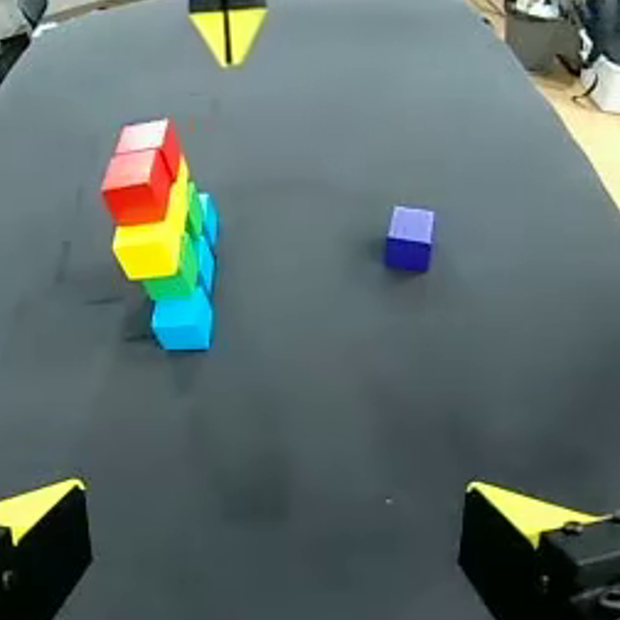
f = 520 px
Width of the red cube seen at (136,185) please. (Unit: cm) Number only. 3.8
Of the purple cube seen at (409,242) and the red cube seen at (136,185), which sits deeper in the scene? purple cube
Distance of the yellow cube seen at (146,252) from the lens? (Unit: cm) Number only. 28.5
